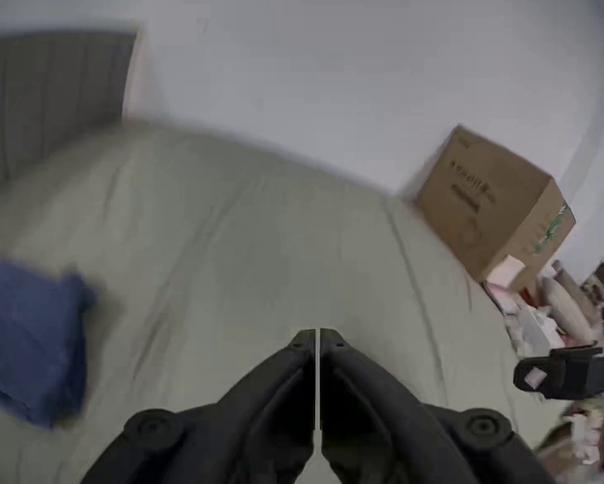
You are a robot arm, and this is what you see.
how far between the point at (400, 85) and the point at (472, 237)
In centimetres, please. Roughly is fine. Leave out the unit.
72
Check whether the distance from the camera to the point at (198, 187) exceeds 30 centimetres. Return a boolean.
true
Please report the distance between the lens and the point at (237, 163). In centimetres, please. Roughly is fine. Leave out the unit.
72
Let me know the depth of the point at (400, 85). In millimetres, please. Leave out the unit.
827
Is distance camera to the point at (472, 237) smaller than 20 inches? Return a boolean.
false
